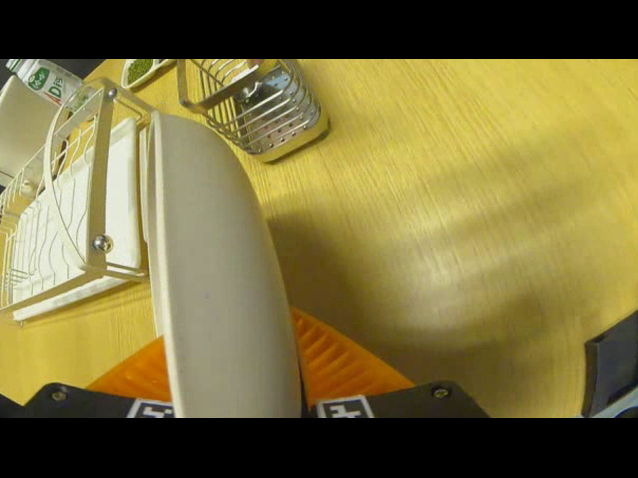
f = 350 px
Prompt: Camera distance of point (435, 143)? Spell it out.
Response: Twenty-three centimetres

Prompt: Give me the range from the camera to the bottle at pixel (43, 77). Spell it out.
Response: Thirty-four centimetres

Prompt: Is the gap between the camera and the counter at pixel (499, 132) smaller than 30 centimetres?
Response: Yes

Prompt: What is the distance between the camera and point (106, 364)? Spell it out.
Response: Thirty-two centimetres

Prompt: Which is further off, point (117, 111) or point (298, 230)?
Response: Point (117, 111)

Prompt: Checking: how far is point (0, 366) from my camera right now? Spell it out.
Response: Forty-nine centimetres

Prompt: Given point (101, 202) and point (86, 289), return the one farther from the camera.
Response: Point (86, 289)

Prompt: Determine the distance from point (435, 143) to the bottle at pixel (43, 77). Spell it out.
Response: Fifty-four centimetres

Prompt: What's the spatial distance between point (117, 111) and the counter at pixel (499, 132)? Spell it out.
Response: Fifty-two centimetres

